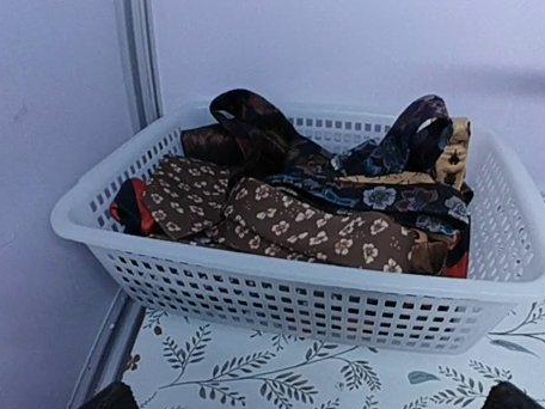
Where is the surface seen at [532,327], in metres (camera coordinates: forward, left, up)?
(0.279, -0.213, -0.103)

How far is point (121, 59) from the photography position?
399mm

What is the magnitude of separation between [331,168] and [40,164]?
0.25 metres

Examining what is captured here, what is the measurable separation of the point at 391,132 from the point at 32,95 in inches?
11.41

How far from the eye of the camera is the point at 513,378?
0.794 ft

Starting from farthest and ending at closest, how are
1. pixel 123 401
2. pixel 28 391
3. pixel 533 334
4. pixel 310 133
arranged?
pixel 310 133 > pixel 533 334 > pixel 28 391 > pixel 123 401

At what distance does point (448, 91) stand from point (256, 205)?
0.941 feet

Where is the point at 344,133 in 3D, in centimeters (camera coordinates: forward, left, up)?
(42.2, -7.6, 7.5)

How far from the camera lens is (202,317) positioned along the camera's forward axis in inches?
12.04

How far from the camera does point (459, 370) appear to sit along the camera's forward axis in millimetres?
257

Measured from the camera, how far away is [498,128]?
436mm

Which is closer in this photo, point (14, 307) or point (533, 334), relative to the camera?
point (14, 307)

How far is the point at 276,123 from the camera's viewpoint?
16.54 inches

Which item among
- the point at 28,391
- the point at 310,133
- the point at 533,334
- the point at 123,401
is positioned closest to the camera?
the point at 123,401

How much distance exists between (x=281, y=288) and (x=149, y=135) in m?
0.22

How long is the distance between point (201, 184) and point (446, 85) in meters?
0.29

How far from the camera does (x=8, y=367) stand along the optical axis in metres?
0.23

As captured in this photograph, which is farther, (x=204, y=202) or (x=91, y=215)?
(x=204, y=202)

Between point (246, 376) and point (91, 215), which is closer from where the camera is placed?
point (246, 376)

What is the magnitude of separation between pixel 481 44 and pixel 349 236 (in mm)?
314

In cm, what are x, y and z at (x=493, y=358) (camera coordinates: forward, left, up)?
(26.0, -16.4, -11.7)

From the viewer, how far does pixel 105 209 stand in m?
0.32

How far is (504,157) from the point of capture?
313 mm
